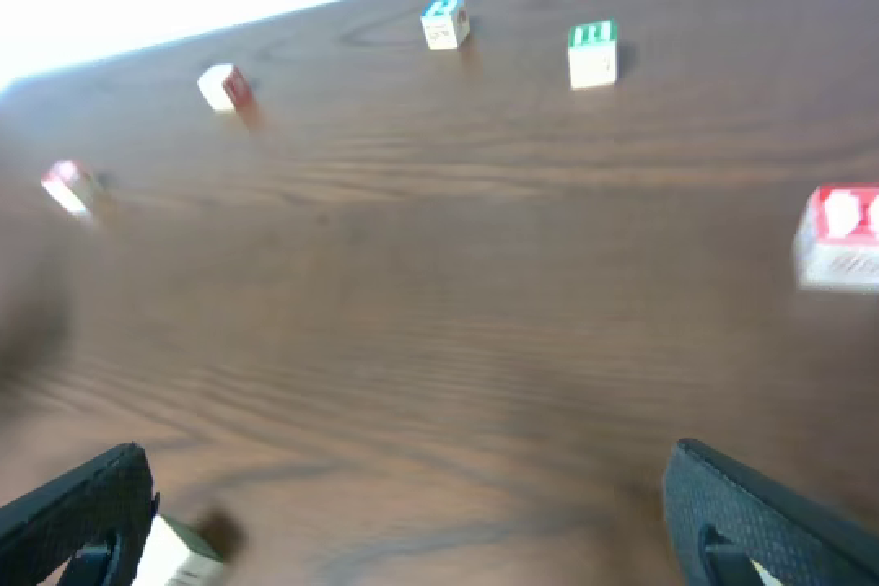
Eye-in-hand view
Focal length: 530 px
**Question:** How distant is the block at (858, 233) from the gripper fingertips (millimetres)?
**Answer:** approximately 218 millimetres

